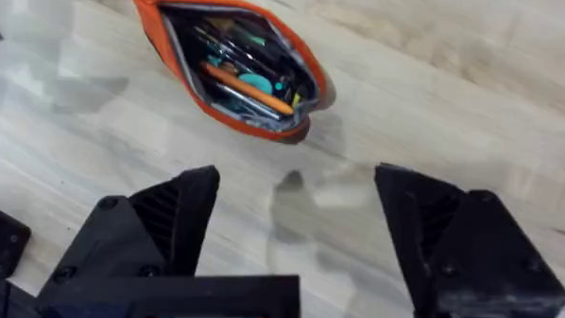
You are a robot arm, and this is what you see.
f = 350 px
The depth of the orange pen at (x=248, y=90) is 34.8 centimeters.
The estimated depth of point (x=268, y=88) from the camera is 34.8 centimeters.
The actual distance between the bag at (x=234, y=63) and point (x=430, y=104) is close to 21.4 centimeters.
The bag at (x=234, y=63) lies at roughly 36.6 centimeters from the camera.
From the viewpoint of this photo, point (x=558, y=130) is 34.4 centimeters away.
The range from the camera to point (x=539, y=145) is 34.7 centimeters.
